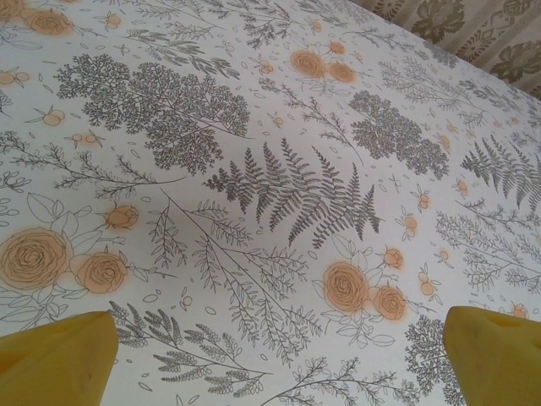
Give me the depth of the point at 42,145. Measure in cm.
approximately 23.1 centimetres

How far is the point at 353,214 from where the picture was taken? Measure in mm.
approximately 292 millimetres

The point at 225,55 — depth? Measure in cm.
approximately 32.2 centimetres

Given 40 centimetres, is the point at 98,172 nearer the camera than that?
yes

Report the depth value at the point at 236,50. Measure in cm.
approximately 33.1 centimetres

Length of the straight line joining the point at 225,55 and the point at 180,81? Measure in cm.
approximately 5.9 centimetres

